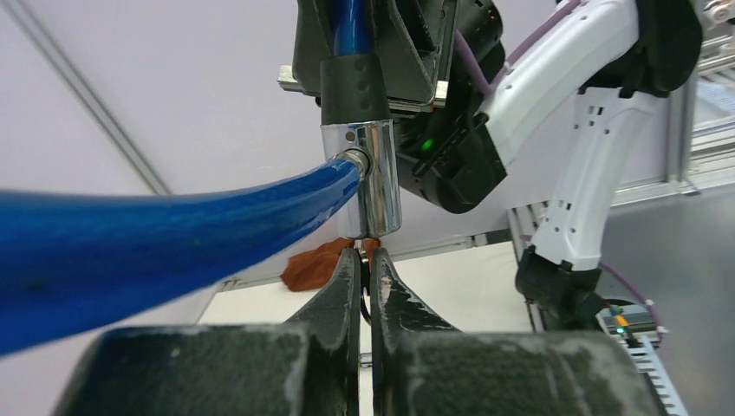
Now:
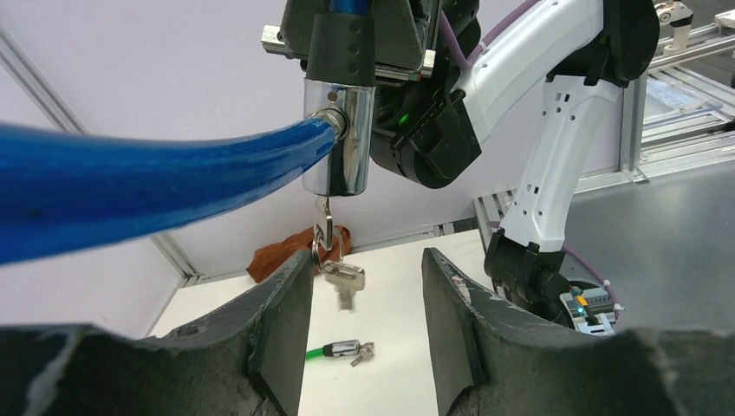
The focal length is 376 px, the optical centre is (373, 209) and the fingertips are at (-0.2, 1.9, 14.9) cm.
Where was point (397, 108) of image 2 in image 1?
[420, 134]
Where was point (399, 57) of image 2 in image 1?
[409, 91]
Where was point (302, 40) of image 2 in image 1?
[313, 80]
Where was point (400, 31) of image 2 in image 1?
[407, 66]
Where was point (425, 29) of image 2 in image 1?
[435, 61]
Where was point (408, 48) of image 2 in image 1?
[417, 82]
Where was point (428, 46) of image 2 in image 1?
[441, 77]
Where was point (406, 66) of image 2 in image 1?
[418, 99]
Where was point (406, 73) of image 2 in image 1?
[418, 105]
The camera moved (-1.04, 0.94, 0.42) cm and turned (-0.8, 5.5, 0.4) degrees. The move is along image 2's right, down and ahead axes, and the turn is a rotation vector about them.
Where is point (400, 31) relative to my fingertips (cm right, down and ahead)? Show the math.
Match in image 1: (407, 66)
Lens distortion: small
Corrected for the turn = (407, 66) rotated by (0.8, -5.5, -0.4) degrees = (370, 60)
Shift in x = 370 - 400 = -30 px
Pixels from centre = 370 - 373 = -3 px
Depth = (focal length * move right - pixels from centre * move ahead) / shift = (376 * (-1.04) - (-3) * 0.42) / (-30) = (-391.04 - (-1.26)) / (-30) = -389.78 / (-30) = 13.0 cm
Right of the camera = (x - centre x) * depth / focal length = (400 - 373) * 13.0 / 376 = 0.9 cm
Down from the camera = (y - centre y) * depth / focal length = (31 - 209) * 13.0 / 376 = -6.2 cm
From the fingertips = (right, down, depth) - fingertips = (0.9, -6.2, 13.0) - (-0.2, 1.9, 14.9) = (1.1, -8.1, -1.9) cm
Between the fingers? no
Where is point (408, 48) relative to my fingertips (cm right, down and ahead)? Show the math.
Match in image 1: (417, 82)
Lens distortion: small
Corrected for the turn = (417, 82) rotated by (0.8, -5.5, -0.4) degrees = (380, 77)
Shift in y = 77 - 48 = 29 px
Pixels from centre = 77 - 209 = -132 px
Depth = (focal length * move down - pixels from centre * move ahead) / shift = (376 * 0.94 - (-132) * 0.42) / 29 = (353.44 - (-55.44)) / 29 = 408.88 / 29 = 14.1 cm
Right of the camera = (x - centre x) * depth / focal length = (408 - 373) * 14.1 / 376 = 1.3 cm
Down from the camera = (y - centre y) * depth / focal length = (48 - 209) * 14.1 / 376 = -6.0 cm
From the fingertips = (right, down, depth) - fingertips = (1.3, -6.0, 14.1) - (-0.2, 1.9, 14.9) = (1.5, -7.9, -0.8) cm
Between the fingers? no
